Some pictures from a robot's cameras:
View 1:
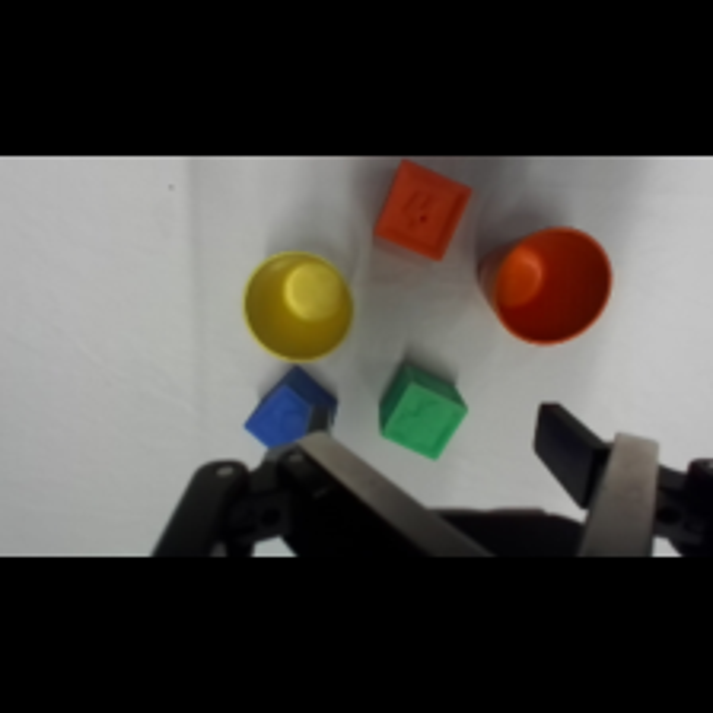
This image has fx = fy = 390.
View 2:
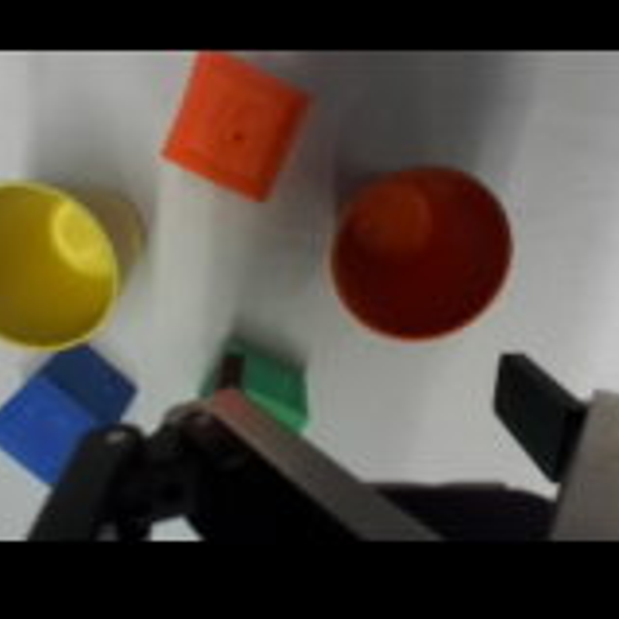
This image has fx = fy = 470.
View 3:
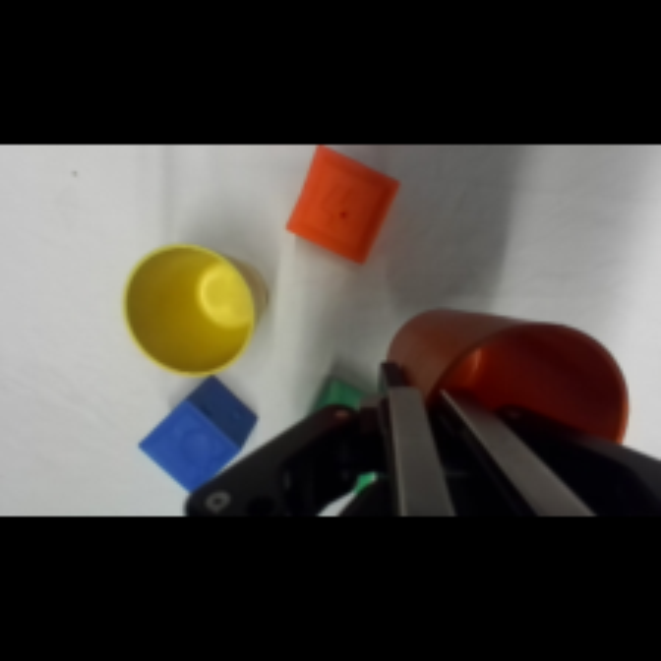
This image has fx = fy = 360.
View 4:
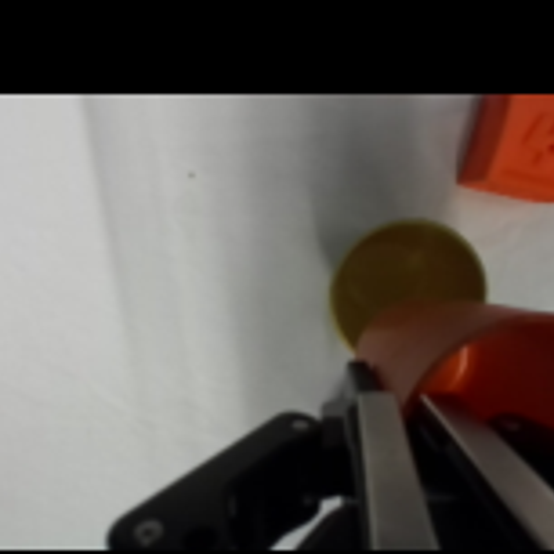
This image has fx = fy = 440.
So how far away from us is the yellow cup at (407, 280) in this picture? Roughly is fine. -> It's 22 centimetres away.
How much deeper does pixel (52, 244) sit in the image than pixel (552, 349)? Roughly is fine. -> Approximately 17 centimetres.
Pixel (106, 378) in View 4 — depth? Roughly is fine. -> The depth is 33 centimetres.
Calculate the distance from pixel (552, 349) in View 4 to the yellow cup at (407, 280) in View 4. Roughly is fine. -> Close to 8 centimetres.
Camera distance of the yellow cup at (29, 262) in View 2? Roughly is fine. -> Approximately 25 centimetres.
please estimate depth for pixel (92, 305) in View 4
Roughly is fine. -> 32 centimetres.
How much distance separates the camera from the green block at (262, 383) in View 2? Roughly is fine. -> 27 centimetres or so.
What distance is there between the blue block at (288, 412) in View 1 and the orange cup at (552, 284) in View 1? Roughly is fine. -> About 25 centimetres, straight-line.
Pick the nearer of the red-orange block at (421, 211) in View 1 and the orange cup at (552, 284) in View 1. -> That would be the red-orange block.
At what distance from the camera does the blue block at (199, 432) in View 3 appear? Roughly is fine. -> That's 26 centimetres.
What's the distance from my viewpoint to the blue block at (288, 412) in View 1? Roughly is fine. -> I'd say 33 centimetres.
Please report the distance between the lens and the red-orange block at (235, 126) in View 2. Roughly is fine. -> It's 22 centimetres away.
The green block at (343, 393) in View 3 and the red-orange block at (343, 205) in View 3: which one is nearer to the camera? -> Going with the red-orange block.
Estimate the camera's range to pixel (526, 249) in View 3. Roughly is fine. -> It's about 27 centimetres away.
